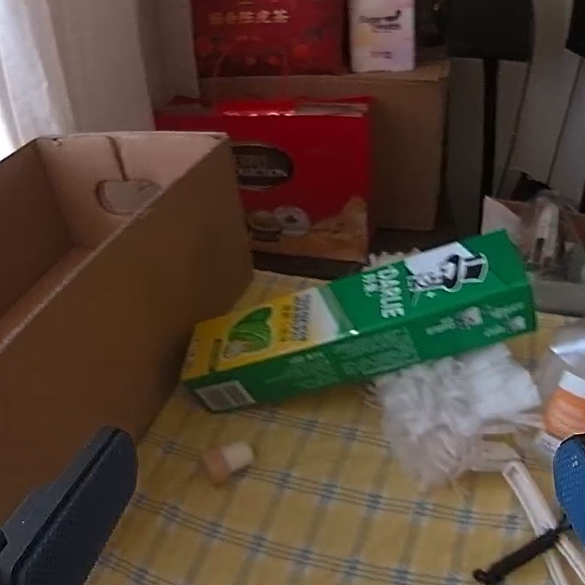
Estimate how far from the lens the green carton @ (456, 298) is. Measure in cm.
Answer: 28.8 centimetres
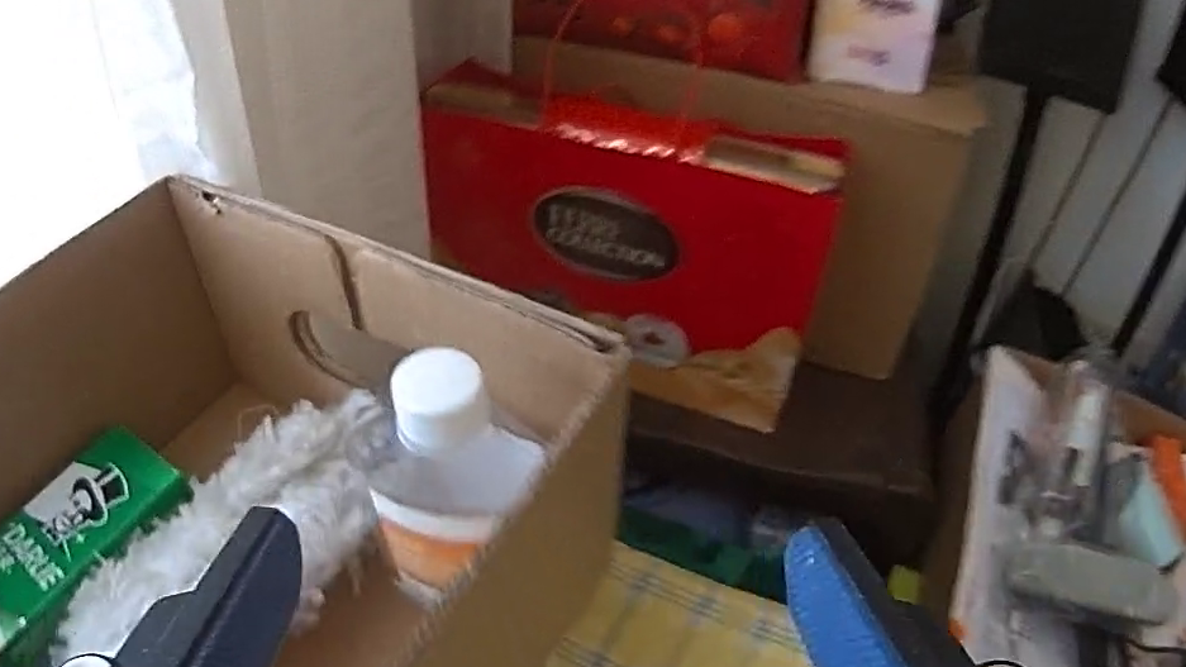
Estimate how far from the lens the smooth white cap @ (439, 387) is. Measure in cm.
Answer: 23.9 centimetres
